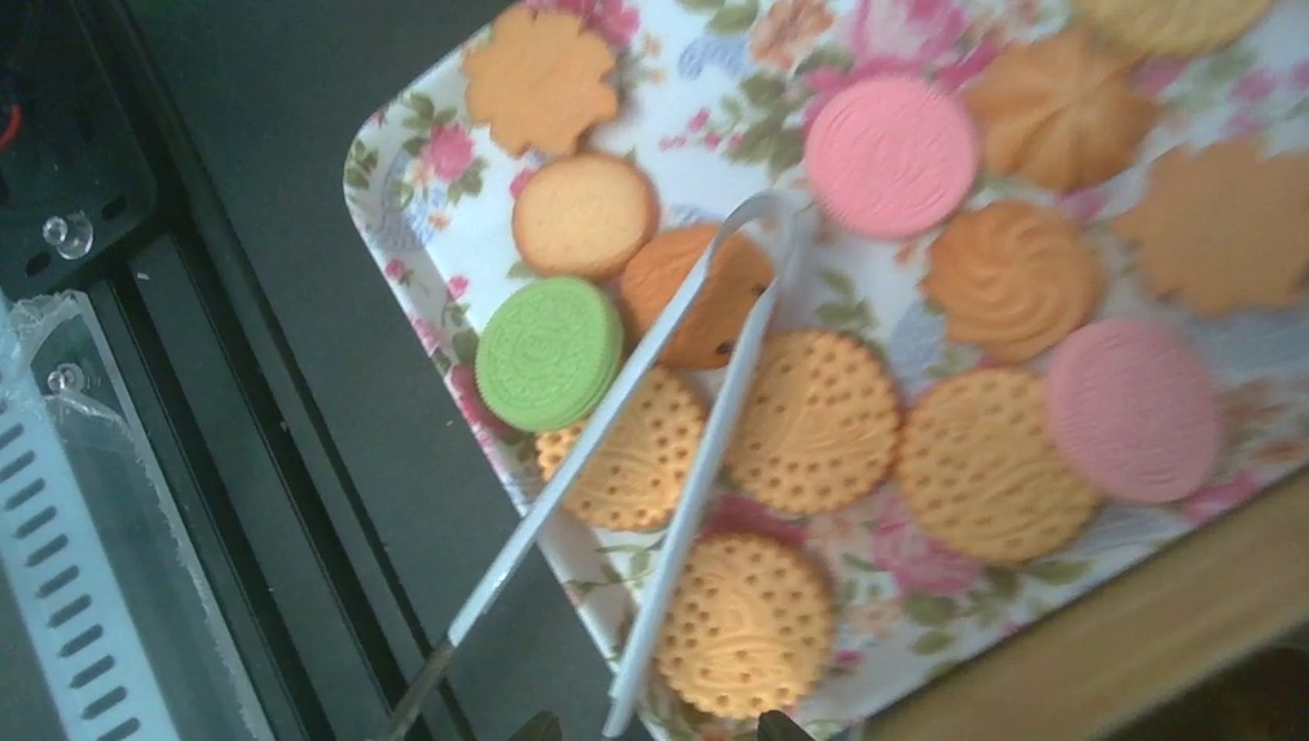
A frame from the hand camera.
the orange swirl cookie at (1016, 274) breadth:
36 mm
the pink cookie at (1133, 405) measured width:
41 mm
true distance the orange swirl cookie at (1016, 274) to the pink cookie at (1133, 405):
41 mm
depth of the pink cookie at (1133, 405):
156 mm
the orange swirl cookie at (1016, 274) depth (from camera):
161 mm
